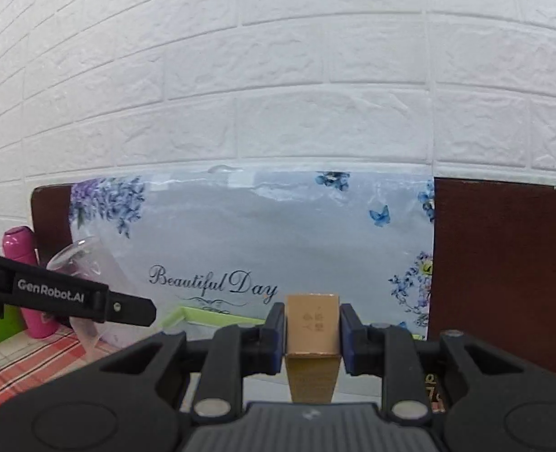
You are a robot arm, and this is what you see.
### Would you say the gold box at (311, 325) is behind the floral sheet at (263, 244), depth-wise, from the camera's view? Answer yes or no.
No.

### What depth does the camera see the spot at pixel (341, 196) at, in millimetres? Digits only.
308

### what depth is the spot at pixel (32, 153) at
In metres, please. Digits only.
0.504

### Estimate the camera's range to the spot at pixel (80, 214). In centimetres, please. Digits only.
43.7

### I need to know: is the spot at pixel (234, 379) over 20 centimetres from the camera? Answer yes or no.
No.

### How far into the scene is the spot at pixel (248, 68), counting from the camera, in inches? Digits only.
13.2

